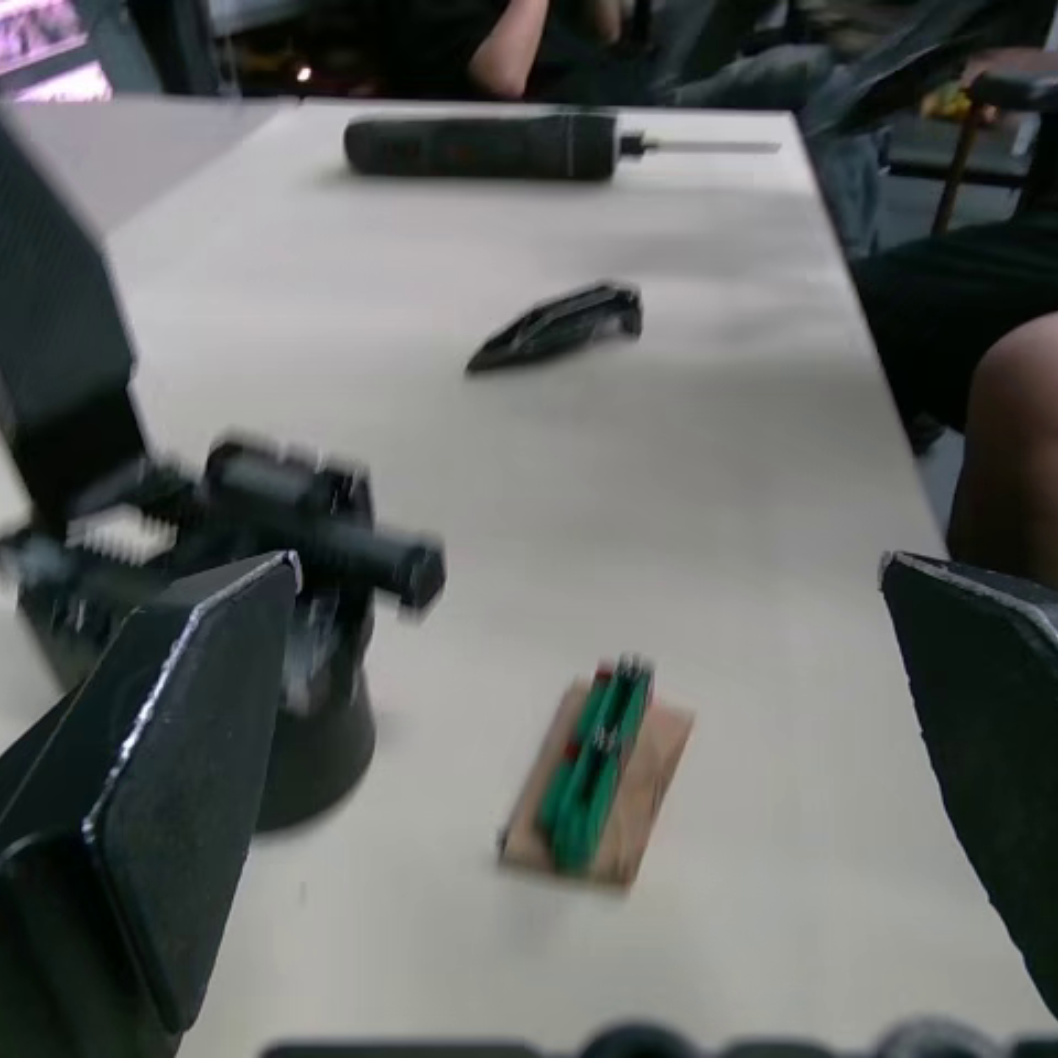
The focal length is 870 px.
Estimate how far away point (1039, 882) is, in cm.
7.2
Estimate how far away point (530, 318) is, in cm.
36.7
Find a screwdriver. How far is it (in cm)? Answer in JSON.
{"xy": [571, 144], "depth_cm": 52.1}
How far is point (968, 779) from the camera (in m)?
0.083
